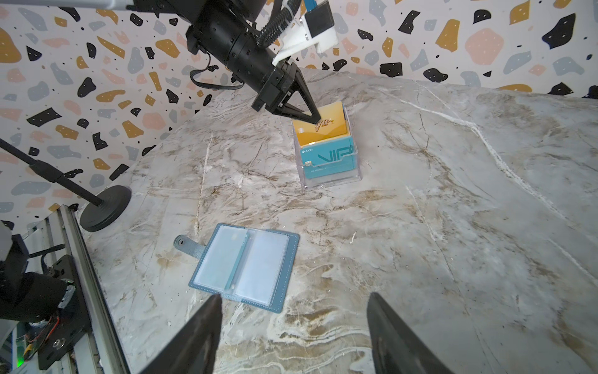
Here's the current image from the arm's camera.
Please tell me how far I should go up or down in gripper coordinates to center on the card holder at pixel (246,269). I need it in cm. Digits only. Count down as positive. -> +15.3
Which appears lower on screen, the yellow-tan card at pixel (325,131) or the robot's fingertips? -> the robot's fingertips
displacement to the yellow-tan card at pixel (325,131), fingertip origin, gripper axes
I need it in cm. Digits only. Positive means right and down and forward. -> +5.8, -0.1, +30.4
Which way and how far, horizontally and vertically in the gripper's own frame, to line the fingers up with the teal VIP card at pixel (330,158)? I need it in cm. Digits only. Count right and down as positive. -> +6.6, +3.7
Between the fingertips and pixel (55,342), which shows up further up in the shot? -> the fingertips
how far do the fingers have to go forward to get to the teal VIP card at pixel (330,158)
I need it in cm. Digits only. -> 27.9
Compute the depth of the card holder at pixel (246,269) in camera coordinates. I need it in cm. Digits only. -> 30.6
